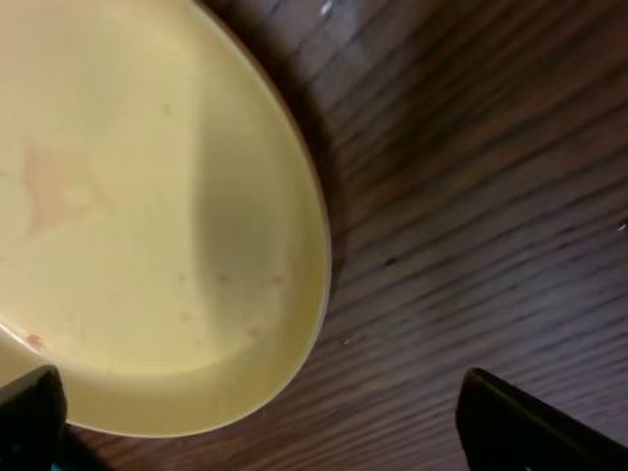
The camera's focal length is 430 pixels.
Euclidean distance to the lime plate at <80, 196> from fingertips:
9.9 centimeters
